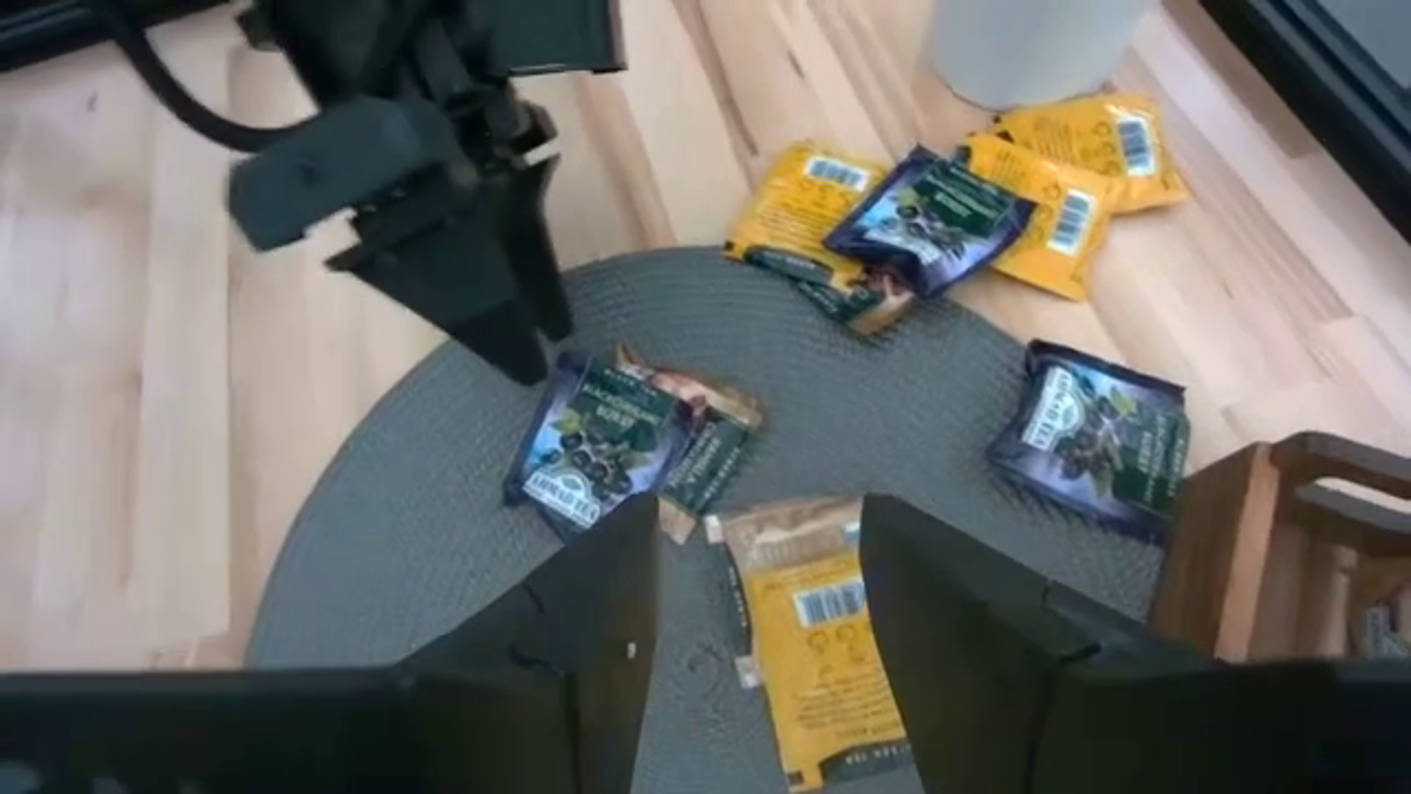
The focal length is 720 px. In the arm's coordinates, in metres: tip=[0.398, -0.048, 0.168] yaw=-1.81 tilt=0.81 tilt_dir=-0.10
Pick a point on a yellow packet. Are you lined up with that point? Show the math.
Yellow packet: at (805, 629)
Going straight down, the gripper lands at: (793, 644)
Gap right in the image ~ 0.005 m
Gap up in the image ~ 0.005 m
Image right, in the arm's axes = (cos(yaw), sin(yaw)) = (cos(-1.81), sin(-1.81)) = (-0.237, -0.972)
Image up, in the arm's axes = (-sin(yaw), cos(yaw)) = (0.972, -0.237)
Move = gap right * image right + gap up * image up = 0.005 * (-0.237, -0.972) + 0.005 * (0.972, -0.237) = (0.004, -0.006) m
Target = tip + move = (0.398, -0.048) + (0.004, -0.006) = (0.402, -0.054) m
Distance to move = sqrt(0.004**2 + (-0.006)**2) = 0.007 m
Lined up (within 0.02 m)? 0.007 < 0.02, so yes
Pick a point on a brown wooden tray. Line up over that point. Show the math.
Brown wooden tray: at (1301, 497)
Going straight down, the gripper lands at: (793, 644)
Gap right in the image ~ 0.168 m
Gap up in the image ~ 0.041 m
Image right, in the arm's axes = (cos(yaw), sin(yaw)) = (cos(-1.81), sin(-1.81)) = (-0.237, -0.972)
Image up, in the arm's axes = (-sin(yaw), cos(yaw)) = (0.972, -0.237)
Move = gap right * image right + gap up * image up = 0.168 * (-0.237, -0.972) + 0.041 * (0.972, -0.237) = (0.000, -0.173) m
Target = tip + move = (0.398, -0.048) + (0.000, -0.173) = (0.398, -0.221) m
Distance to move = sqrt(0.000**2 + (-0.173)**2) = 0.173 m
Lined up already (within 0.02 m)? 0.173 >= 0.02, so no
